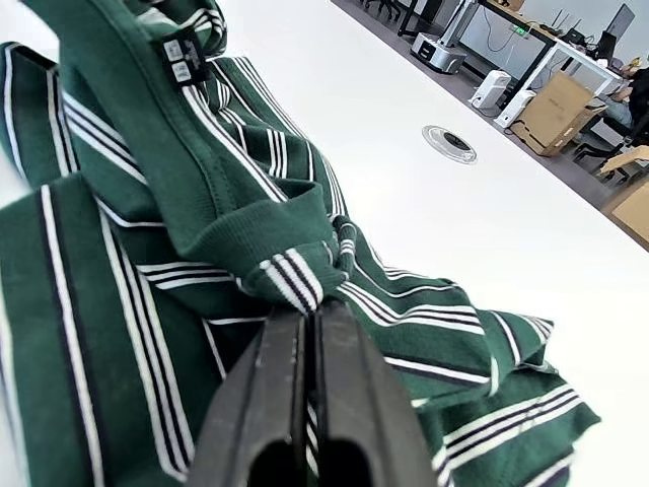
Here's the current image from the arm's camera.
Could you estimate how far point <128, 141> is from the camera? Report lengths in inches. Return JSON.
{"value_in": 4.7}
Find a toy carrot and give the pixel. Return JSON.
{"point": null}
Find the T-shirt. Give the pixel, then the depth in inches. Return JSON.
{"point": [204, 203], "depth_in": 4.6}
